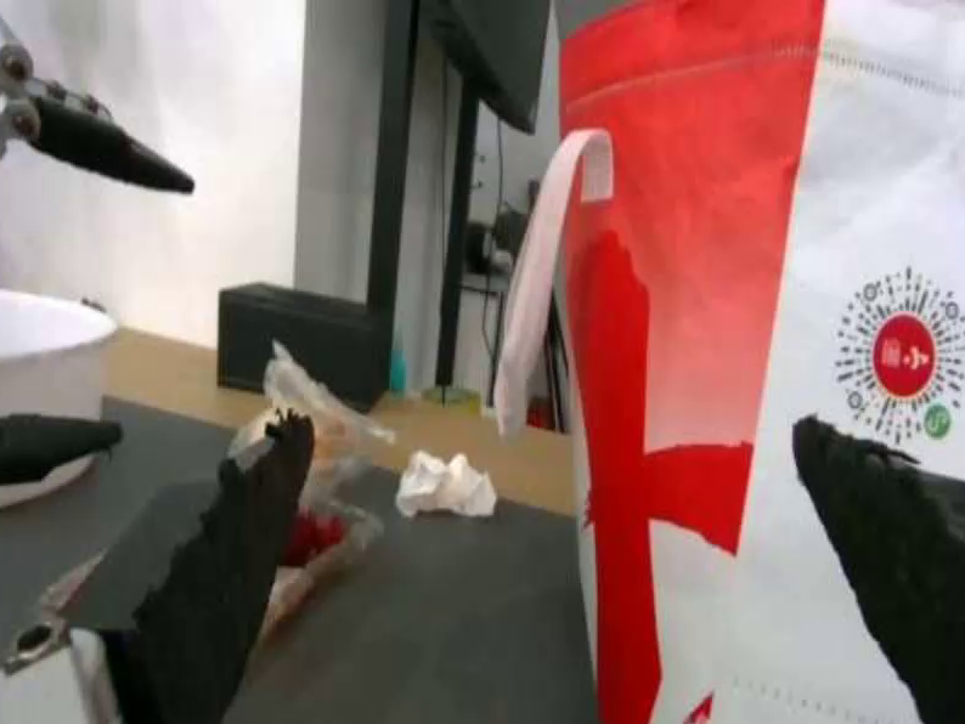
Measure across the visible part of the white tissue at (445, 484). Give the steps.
Physical span ≈ 8.8 cm
Edges: (400, 484), (491, 484)
Span in the image = 491 - 400 = 91 px
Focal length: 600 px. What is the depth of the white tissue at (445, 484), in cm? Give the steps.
Distance from the camera = focal length · physical span / span in the image = 600 · 8.8 / 91 = 58.0 cm
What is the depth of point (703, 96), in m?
0.23
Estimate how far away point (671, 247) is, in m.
0.24
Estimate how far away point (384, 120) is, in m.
0.95
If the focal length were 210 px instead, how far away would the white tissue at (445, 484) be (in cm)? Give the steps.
Distance from the camera = focal length · physical span / span in the image = 210 · 8.8 / 91 = 20.3 cm
